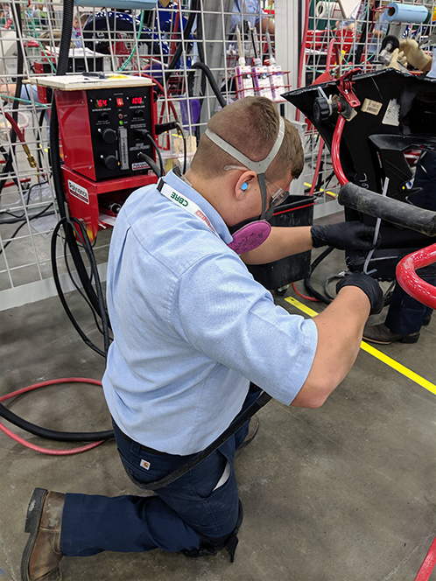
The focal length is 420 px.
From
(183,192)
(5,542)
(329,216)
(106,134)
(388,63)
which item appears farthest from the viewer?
(329,216)

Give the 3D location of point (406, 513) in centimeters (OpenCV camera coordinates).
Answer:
(70, 82, 155)

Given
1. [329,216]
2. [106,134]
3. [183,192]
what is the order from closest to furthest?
[183,192], [106,134], [329,216]

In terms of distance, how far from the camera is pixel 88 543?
1.29m

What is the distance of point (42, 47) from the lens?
7.24 feet

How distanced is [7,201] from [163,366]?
420 cm

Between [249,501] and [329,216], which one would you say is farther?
[329,216]

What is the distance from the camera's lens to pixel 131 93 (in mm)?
1818

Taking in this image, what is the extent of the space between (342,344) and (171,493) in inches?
29.5

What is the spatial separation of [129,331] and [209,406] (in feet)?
0.99

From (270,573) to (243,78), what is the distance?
253cm

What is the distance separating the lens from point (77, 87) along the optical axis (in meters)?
1.64

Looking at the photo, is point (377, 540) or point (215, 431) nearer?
point (215, 431)

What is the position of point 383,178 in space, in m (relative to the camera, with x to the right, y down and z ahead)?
(0.73, -0.49, 1.84)

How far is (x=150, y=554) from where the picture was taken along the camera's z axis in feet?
4.72

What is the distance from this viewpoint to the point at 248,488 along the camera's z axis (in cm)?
165

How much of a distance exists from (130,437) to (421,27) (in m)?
3.99

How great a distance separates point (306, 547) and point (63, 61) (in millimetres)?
2229

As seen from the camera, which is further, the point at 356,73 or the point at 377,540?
the point at 356,73

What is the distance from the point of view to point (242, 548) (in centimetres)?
144

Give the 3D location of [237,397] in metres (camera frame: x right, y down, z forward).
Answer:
(0.06, 0.33, 1.28)

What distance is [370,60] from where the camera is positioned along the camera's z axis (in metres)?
3.71

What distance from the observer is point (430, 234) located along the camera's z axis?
3.06ft
